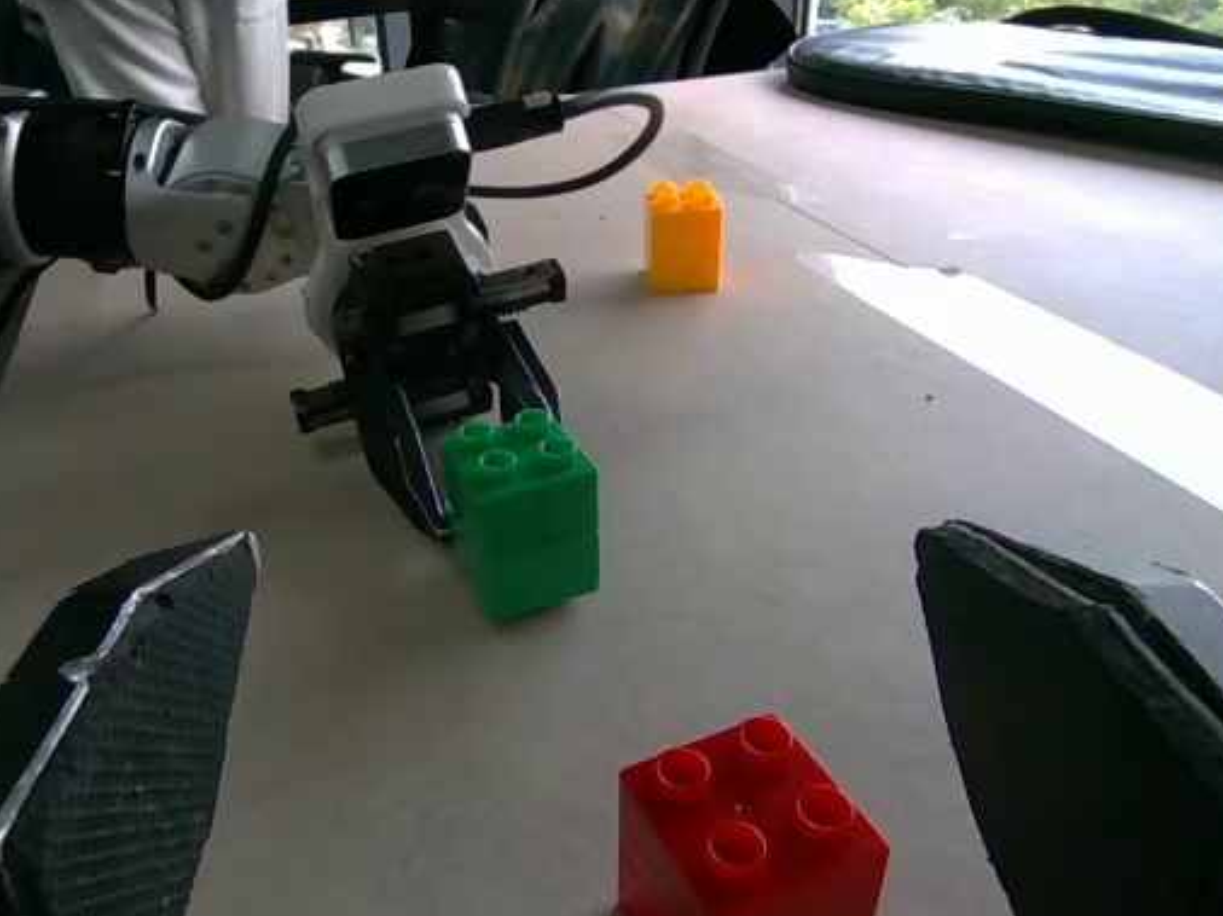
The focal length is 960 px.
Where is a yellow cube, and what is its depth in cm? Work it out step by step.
Location: (685, 221)
Opposite edges: (685, 187), (685, 291)
Apparent size = 291 - 187 = 104 px
True size ≈ 4.5 cm
Depth = focal length · true size / apparent size = 960 · 4.5 / 104 = 41.5 cm
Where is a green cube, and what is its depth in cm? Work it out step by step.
Location: (518, 477)
Opposite edges: (513, 420), (540, 609)
Apparent size = √((540 - 513)² + (609 - 420)²) = 191 px
True size ≈ 4.8 cm
Depth = focal length · true size / apparent size = 960 · 4.8 / 191 = 24.1 cm
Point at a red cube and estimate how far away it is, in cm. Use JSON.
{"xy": [750, 864], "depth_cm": 13.7}
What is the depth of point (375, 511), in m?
0.290
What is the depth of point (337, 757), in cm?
21.0
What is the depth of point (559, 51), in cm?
118.5
